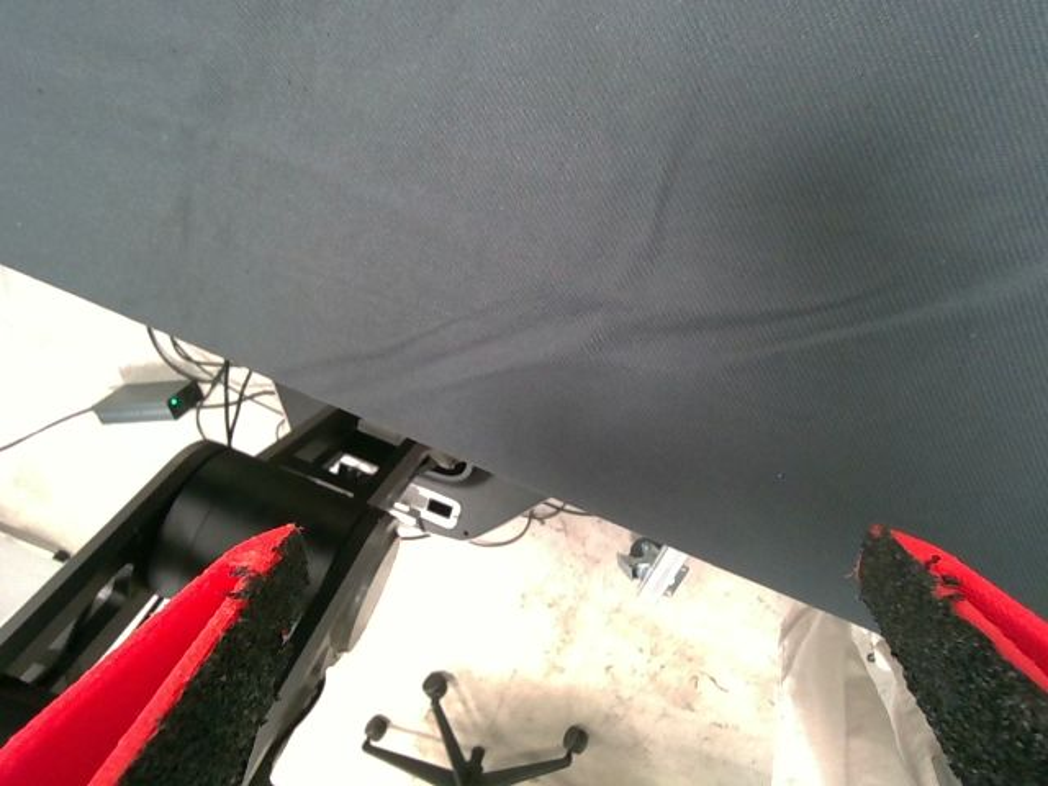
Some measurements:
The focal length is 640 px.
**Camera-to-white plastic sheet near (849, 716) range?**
It's roughly 885 mm from the lens.

